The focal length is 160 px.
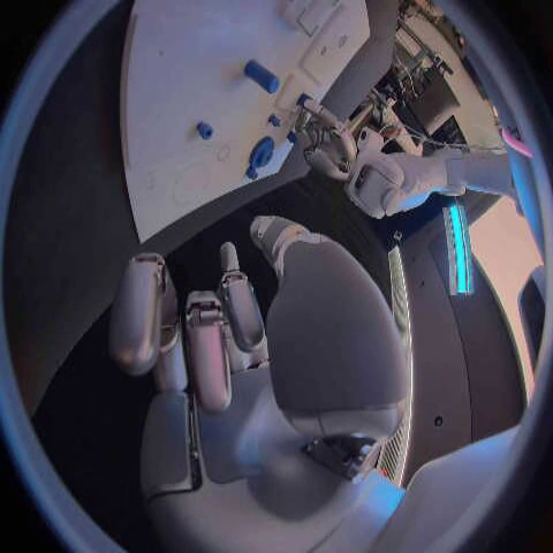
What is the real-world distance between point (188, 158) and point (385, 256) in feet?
10.152

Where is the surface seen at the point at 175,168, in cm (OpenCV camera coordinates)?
(-11.2, -10.0, 14.6)

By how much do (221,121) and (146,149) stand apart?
0.093m

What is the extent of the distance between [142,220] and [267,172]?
0.325 metres

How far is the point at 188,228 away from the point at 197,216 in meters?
0.028

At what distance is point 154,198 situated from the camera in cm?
15.1

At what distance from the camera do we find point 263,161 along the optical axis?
0.919 ft

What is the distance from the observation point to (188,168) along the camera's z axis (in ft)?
0.540

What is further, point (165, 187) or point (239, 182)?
point (239, 182)

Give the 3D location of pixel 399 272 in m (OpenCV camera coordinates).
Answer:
(2.061, -0.046, 2.034)

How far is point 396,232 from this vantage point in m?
2.404

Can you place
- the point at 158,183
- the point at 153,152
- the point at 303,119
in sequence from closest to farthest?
the point at 153,152, the point at 158,183, the point at 303,119

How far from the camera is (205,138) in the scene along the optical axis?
12.6 cm

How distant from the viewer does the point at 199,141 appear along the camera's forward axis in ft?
0.474

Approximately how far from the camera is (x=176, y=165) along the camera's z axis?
14.4 centimetres

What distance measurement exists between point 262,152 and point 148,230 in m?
0.223

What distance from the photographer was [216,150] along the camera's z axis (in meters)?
0.181

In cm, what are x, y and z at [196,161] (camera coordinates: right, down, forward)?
(-9.6, -11.7, 16.7)

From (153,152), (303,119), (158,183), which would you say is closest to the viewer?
(153,152)

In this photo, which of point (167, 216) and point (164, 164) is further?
point (167, 216)

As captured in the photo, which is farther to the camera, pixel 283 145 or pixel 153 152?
pixel 283 145

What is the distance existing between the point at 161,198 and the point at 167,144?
6.7cm

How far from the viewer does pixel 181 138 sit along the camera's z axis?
0.120 m
